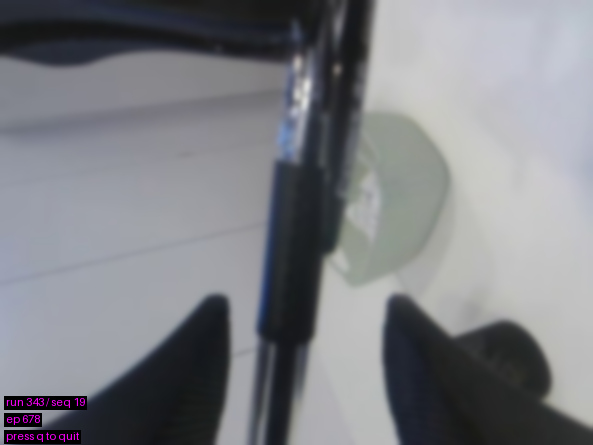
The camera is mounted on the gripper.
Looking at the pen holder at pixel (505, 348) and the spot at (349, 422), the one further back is the spot at (349, 422).
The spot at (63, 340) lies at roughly 113.8 centimetres from the camera.
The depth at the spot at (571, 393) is 39.4 centimetres.
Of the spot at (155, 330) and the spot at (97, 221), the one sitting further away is the spot at (97, 221).
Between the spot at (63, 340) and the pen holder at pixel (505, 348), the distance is 106.7 centimetres.
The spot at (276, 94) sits 185.9 centimetres from the camera.
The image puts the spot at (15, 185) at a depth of 144.7 centimetres.
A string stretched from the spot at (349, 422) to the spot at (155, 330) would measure 52.6 centimetres.
